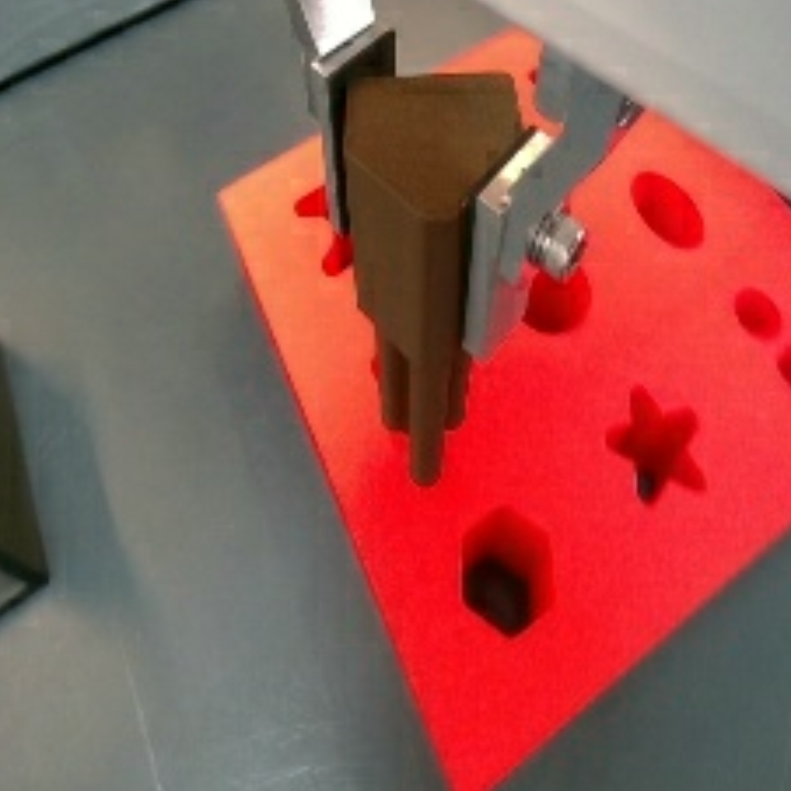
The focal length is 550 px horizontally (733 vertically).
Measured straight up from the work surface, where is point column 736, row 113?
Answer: It's 0.201 m up.
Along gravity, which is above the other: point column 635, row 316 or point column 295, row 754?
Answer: Point column 635, row 316 is higher.
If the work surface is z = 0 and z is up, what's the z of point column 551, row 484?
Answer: Its height is 0.049 m.
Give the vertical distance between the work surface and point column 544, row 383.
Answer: Its height is 0.049 m.
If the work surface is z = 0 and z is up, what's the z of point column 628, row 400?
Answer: It's 0.049 m up.
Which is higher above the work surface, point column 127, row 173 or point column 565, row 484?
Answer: It's point column 565, row 484.
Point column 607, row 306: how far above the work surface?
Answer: It's 0.048 m up.
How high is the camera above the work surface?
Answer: The camera is at 0.247 m.
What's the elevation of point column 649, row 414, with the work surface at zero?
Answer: Its height is 0.044 m.
